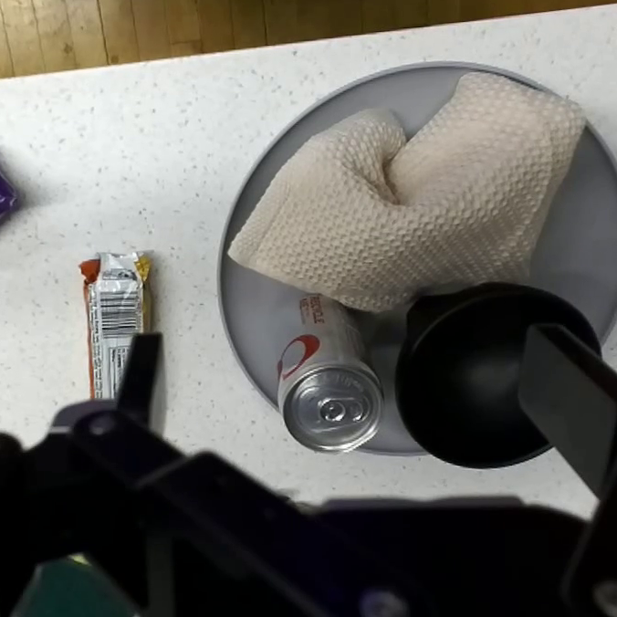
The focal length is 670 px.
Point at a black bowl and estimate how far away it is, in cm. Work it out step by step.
Location: (469, 388)
Edge pixels: (474, 468), (514, 285)
Span in pixels = sqrt((514 - 474)^2 + (468 - 285)^2) = 187 px
True span: about 11.9 cm
Depth = focal length * true span / span in pixels = 670 * 11.9 / 187 = 42.6 cm
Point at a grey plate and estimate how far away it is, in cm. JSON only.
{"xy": [257, 326], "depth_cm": 45.4}
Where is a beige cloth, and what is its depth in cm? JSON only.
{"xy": [431, 196], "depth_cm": 36.9}
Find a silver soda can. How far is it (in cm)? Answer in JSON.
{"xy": [332, 405], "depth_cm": 37.0}
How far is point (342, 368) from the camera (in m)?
0.367
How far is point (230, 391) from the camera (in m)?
0.475
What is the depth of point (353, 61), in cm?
41.1
